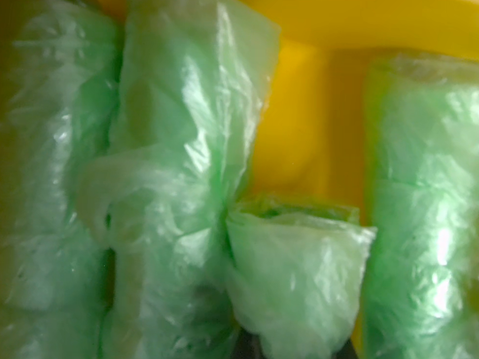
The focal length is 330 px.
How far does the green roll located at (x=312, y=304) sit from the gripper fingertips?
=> 2.9 cm
